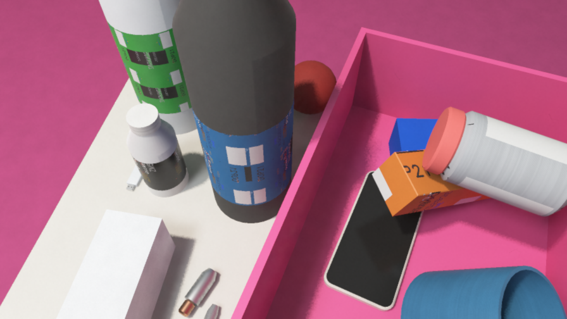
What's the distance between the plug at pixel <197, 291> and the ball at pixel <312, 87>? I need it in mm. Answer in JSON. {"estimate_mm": 260}
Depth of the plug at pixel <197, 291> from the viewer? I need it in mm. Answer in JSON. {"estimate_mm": 420}
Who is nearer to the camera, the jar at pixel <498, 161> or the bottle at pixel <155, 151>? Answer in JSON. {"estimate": "jar"}
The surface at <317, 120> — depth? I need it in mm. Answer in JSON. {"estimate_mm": 561}
